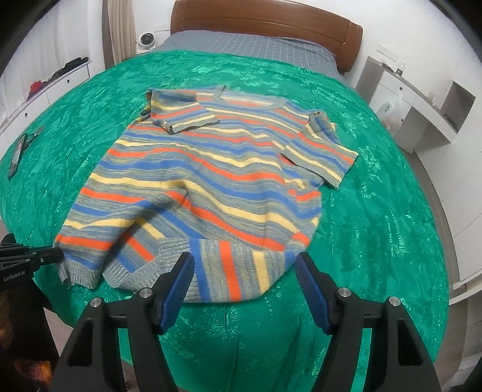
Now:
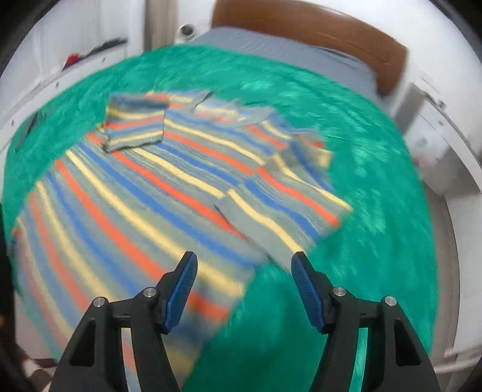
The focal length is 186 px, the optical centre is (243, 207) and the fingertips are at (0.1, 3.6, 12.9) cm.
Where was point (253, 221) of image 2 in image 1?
[309, 162]
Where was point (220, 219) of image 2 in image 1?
[288, 162]
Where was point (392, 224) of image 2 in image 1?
[385, 165]
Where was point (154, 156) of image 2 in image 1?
[225, 129]
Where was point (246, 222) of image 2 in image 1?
[304, 163]
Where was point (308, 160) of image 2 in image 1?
[326, 128]
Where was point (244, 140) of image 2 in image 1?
[279, 118]
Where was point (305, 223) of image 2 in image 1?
[335, 162]
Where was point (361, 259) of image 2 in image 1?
[374, 184]
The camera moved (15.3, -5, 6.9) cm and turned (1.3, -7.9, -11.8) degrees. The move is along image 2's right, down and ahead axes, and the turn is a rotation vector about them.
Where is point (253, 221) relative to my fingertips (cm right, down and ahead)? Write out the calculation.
Match in image 1: (309, 162)
Lens distortion: too large to triangulate
Depth by eye: about 19.7 cm
Right of the camera = (x - centre x) * depth / focal length = (253 - 243) * 19.7 / 186 = 1.1 cm
Down from the camera = (y - centre y) * depth / focal length = (221 - 207) * 19.7 / 186 = 1.5 cm
Offset = (right, down, depth) - fingertips = (1.1, 1.5, 19.7) - (0.1, 3.6, 12.9) = (1.0, -2.1, 6.8) cm
Would closing now pinch that exact spot? no
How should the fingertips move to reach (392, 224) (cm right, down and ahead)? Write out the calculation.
Match in image 1: (385, 165)
Lens distortion: too large to triangulate
Depth by eye: about 21.8 cm
Right of the camera: about 22.9 cm
Down from the camera: about 2.7 cm
Offset = (right, down, depth) - fingertips = (22.9, 2.7, 21.8) - (0.1, 3.6, 12.9) = (22.8, -0.9, 8.9) cm
Would closing now pinch that exact spot? no
